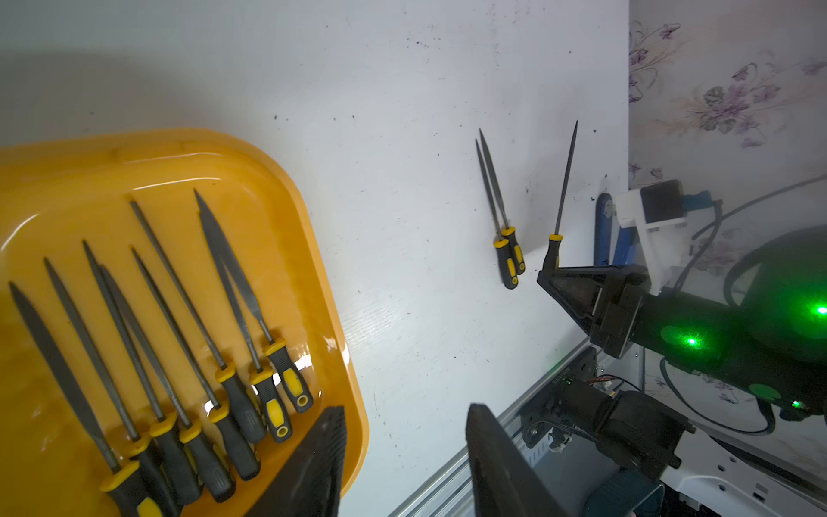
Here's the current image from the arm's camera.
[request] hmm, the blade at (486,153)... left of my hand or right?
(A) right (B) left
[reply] A
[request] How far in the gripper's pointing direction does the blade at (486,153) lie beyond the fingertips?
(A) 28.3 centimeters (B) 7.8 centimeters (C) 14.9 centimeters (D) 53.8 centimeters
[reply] A
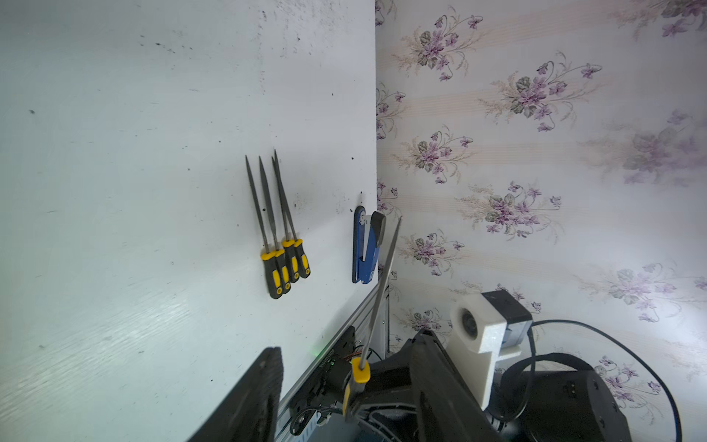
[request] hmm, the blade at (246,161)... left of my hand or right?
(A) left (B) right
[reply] A
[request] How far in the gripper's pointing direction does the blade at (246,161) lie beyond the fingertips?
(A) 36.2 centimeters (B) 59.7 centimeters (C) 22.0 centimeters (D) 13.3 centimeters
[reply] C
